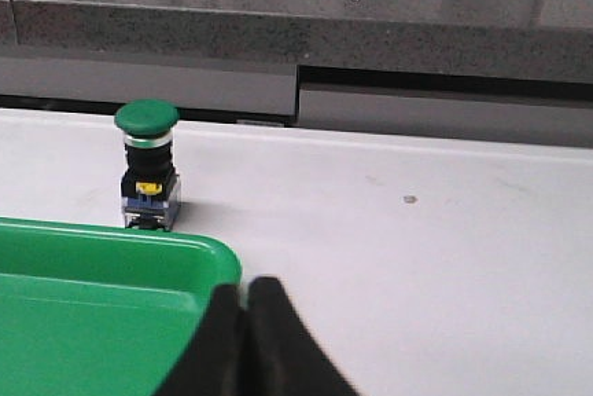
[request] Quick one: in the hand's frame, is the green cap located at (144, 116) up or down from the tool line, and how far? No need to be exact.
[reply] 5 cm down
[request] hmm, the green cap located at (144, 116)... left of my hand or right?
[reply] Left
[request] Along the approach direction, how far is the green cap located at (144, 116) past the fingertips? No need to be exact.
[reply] 28 cm
